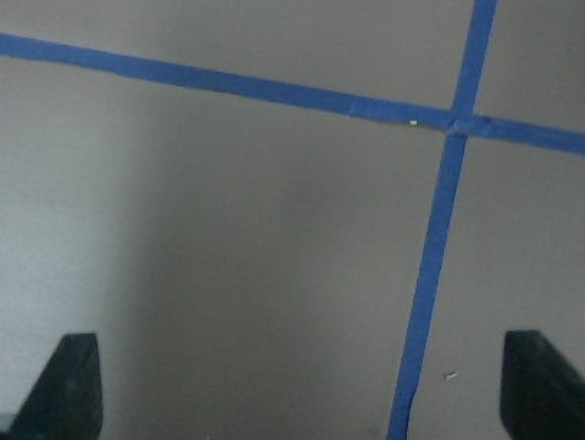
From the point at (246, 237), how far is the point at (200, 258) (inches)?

~0.9 in

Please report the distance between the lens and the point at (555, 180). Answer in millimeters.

~311 mm

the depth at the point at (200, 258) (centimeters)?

~30.3 cm

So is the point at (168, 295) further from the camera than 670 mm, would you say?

No

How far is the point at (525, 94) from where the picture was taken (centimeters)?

~30.5 cm

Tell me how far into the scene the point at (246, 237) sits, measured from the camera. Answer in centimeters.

~30.3 cm

